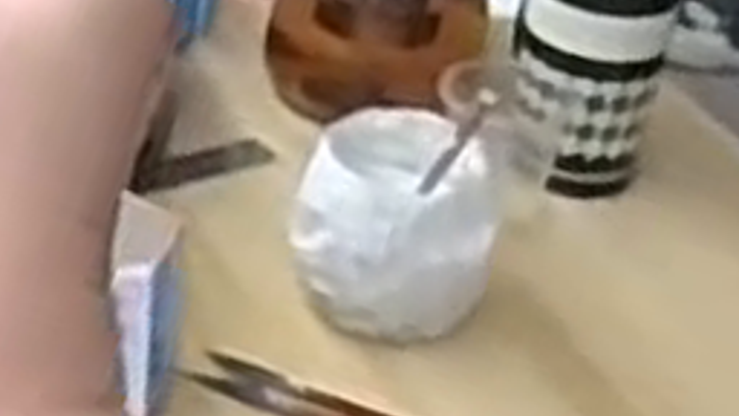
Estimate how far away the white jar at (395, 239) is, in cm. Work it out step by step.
Edges: (395, 108), (395, 343)
True size: about 10.9 cm
Size in the image = 343 - 108 = 235 px
Focal length: about 2080 px
Distance from the camera = focal length * true size / size in the image = 2080 * 10.9 / 235 = 96.5 cm
